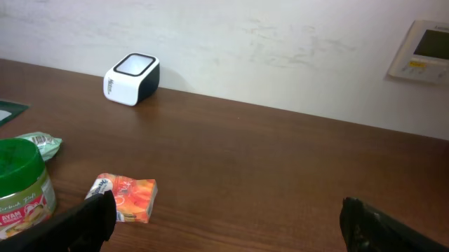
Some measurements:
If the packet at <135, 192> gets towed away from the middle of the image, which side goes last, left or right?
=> right
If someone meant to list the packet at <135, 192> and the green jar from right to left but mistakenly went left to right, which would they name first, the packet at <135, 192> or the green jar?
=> the green jar
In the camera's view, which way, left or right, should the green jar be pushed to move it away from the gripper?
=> left
